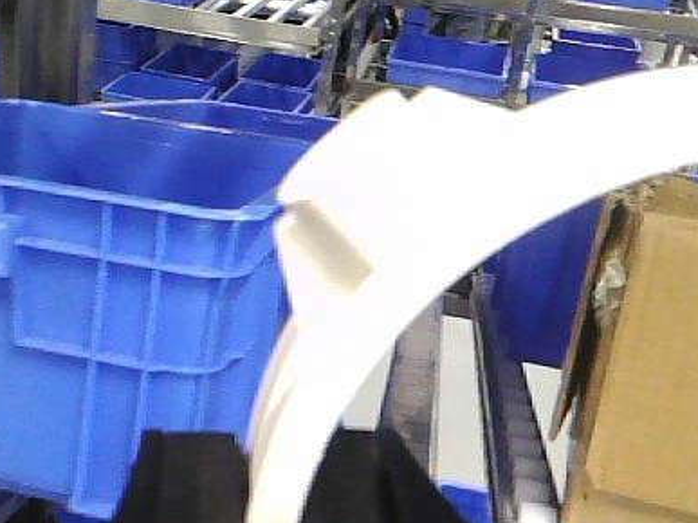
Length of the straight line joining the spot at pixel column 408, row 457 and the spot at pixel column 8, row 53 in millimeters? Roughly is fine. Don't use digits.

Eight hundred fifty-four millimetres

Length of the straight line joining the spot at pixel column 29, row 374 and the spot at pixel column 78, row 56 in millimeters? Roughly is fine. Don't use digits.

Five hundred thirty-five millimetres

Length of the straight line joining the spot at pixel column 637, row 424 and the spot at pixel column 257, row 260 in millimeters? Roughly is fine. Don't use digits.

Two hundred fifteen millimetres

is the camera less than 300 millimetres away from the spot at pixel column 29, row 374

No

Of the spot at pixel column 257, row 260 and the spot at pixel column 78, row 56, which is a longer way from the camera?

The spot at pixel column 78, row 56

